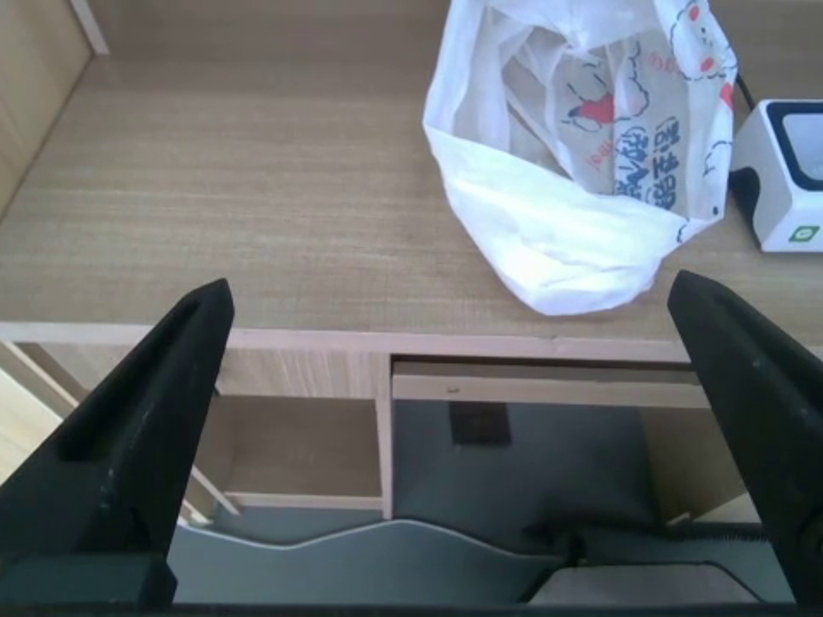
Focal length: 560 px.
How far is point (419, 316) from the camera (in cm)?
40.7
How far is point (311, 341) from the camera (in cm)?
40.7
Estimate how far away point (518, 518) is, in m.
1.02
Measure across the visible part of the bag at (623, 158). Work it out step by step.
True size: about 21.3 cm
Edges: (434, 158), (731, 158)
Size in pixels = 731 - 434 = 297 px
